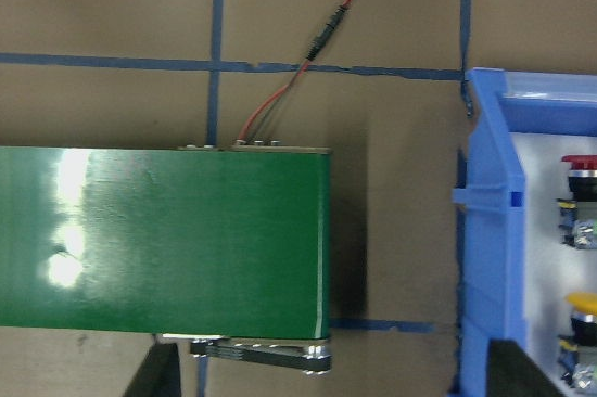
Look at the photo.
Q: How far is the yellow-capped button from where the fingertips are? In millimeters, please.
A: 343 mm
